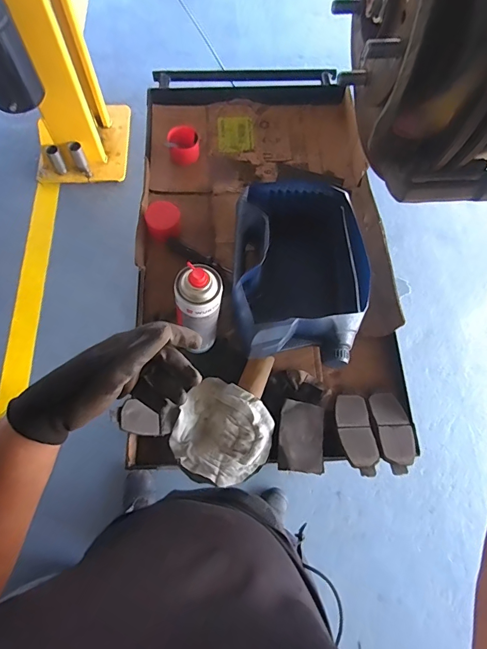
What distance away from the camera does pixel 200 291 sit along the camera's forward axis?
1.697 ft

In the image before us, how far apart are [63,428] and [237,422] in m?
0.323

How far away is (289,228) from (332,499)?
3.436 ft

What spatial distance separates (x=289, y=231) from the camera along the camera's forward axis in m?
0.723

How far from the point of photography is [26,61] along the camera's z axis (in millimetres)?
1223

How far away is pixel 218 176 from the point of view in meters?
0.831

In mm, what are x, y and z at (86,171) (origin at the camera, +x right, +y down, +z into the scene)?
(-729, -712, 1778)

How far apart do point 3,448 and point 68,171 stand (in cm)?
175.2

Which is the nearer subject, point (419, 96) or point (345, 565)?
point (419, 96)

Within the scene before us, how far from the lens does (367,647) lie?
4.049ft

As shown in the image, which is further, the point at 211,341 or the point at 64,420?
the point at 211,341

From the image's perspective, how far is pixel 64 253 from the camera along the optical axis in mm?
1653

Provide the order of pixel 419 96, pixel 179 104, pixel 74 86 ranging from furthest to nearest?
pixel 74 86 → pixel 179 104 → pixel 419 96

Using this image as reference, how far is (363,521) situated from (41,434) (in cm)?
131.0

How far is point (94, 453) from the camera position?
130.8 centimetres

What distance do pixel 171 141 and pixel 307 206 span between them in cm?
33.4

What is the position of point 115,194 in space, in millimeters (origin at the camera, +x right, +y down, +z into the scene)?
(-600, -608, 1802)

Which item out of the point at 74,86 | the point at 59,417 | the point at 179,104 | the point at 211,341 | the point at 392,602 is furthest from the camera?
the point at 74,86

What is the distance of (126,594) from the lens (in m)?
0.268

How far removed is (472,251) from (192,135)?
4.719 feet

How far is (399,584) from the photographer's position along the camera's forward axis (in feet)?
4.190

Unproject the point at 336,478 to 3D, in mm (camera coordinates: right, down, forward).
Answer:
(329, 542, 1401)

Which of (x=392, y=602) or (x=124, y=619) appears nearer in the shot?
(x=124, y=619)
